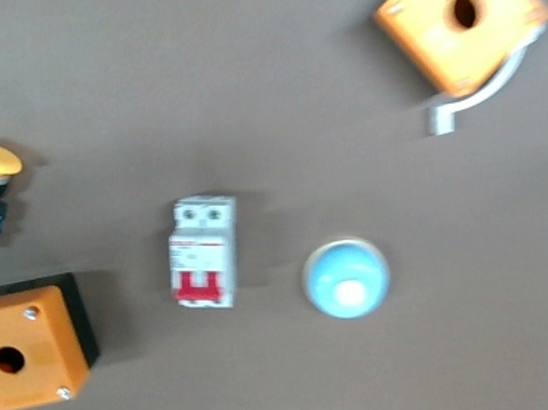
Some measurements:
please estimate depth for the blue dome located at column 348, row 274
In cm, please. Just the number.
42.9
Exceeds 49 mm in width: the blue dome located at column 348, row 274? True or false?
True.
